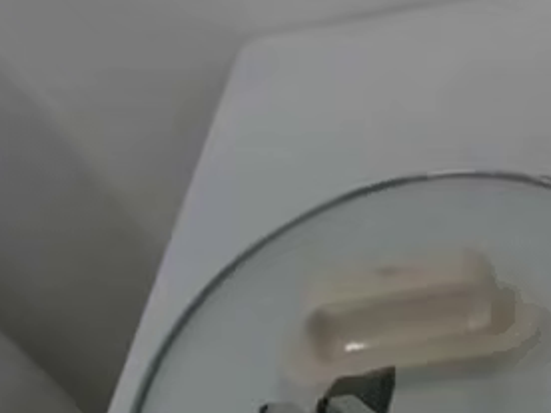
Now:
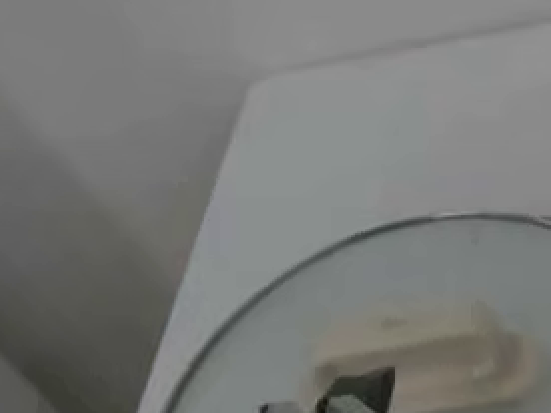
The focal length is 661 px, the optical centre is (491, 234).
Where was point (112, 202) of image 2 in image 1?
[102, 165]
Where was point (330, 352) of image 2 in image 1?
[324, 300]
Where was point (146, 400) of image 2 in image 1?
[134, 353]
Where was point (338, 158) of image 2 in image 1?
[332, 117]
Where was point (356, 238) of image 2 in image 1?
[350, 195]
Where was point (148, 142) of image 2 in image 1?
[138, 103]
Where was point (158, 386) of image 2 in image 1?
[147, 340]
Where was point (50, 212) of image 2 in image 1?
[39, 174]
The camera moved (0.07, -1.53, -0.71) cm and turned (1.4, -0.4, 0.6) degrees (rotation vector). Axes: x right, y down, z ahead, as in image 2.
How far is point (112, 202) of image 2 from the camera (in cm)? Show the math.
Same point in image 1: (102, 165)
Lens distortion: small
With the camera's turn undone = (102, 165) rotated by (-1.4, 0.4, -0.6) degrees = (108, 186)
Disparity in y = 186 - 202 = -16 px
Pixels from centre = 186 - 234 = -48 px
Depth = (focal length × move down - pixels from centre × move ahead) / disparity = (661 × (-1.53) - (-48) × (-0.71)) / (-16) = (-1011.33 - 34.08) / (-16) = -1045.41 / (-16) = 65.3 cm
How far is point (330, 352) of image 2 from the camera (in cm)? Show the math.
Same point in image 1: (324, 300)
Lens distortion: small
With the camera's turn undone = (324, 300) rotated by (-1.4, 0.4, -0.6) degrees = (329, 318)
Disparity in y = 318 - 352 = -34 px
Pixels from centre = 318 - 234 = 84 px
Depth = (focal length × move down - pixels from centre × move ahead) / disparity = (661 × (-1.53) - 84 × (-0.71)) / (-34) = (-1011.33 - (-59.64)) / (-34) = -951.69 / (-34) = 28.0 cm
